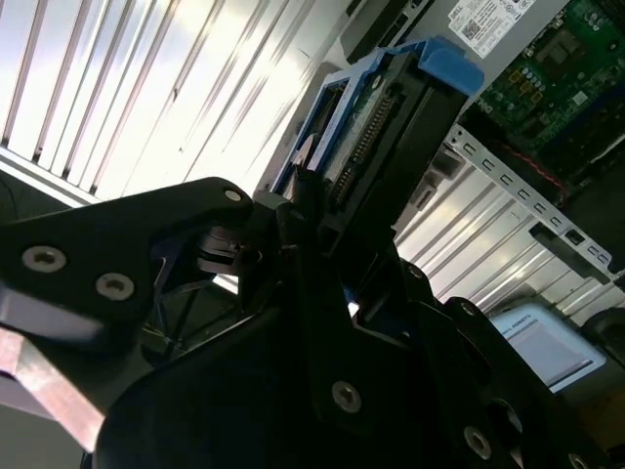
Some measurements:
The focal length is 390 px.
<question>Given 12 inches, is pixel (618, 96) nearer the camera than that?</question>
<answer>no</answer>
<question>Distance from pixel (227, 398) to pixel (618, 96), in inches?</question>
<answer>approximately 20.5 inches</answer>
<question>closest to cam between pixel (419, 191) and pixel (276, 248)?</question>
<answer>pixel (276, 248)</answer>
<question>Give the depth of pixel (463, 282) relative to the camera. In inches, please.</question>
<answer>approximately 23.6 inches</answer>
